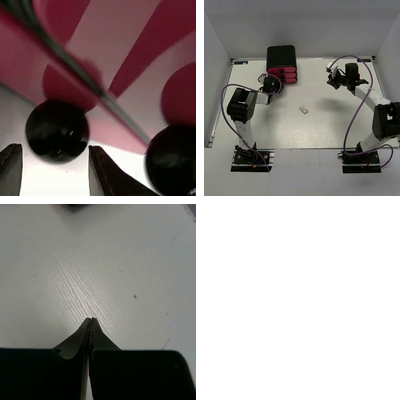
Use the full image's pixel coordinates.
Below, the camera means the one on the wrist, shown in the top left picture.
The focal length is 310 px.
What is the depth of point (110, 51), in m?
0.08
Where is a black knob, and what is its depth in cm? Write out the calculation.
Pixel: (56, 131)
Edge pixels: (26, 131), (88, 131)
Apparent size = 88 - 26 = 62 px
True size ≈ 2.9 cm
Depth = focal length * true size / apparent size = 310 * 2.9 / 62 = 14.5 cm
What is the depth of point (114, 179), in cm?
9.8
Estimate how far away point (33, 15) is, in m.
0.07
